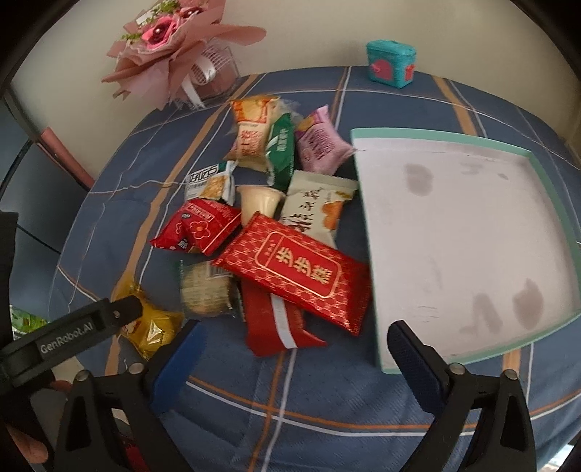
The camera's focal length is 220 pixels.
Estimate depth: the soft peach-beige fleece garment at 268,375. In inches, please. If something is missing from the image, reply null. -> null
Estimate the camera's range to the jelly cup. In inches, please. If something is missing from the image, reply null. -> Around 7.6 inches.
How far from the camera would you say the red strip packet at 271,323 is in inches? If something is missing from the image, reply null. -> I'd estimate 5.9 inches.
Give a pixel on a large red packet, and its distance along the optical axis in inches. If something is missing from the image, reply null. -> 294,271, 6.1 inches
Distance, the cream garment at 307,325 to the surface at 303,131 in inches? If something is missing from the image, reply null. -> null
